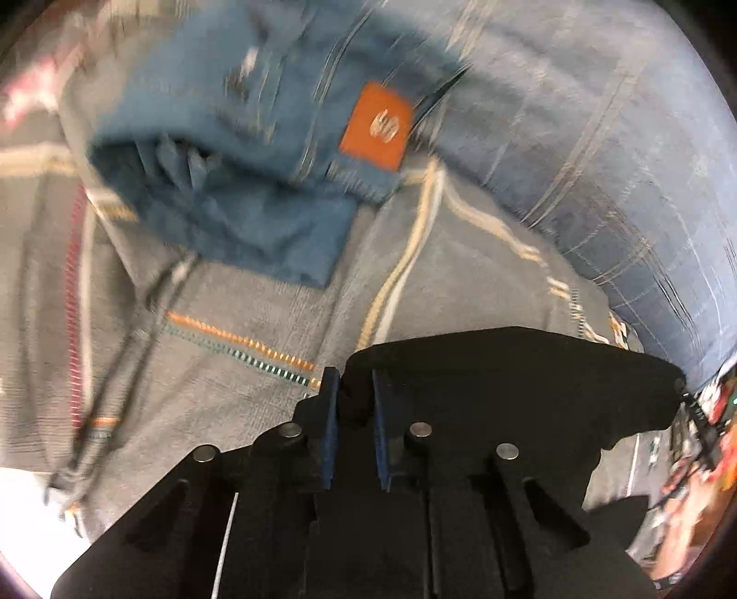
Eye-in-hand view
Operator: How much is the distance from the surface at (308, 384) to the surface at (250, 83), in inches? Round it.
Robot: About 8 in.
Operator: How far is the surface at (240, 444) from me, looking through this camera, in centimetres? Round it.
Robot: Estimated at 15 cm.
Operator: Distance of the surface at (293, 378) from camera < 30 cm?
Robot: yes
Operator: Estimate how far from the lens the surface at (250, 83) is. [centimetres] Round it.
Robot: 13 cm.
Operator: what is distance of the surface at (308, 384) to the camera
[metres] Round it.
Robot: That's 0.16 m.
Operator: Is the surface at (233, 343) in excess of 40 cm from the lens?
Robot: no
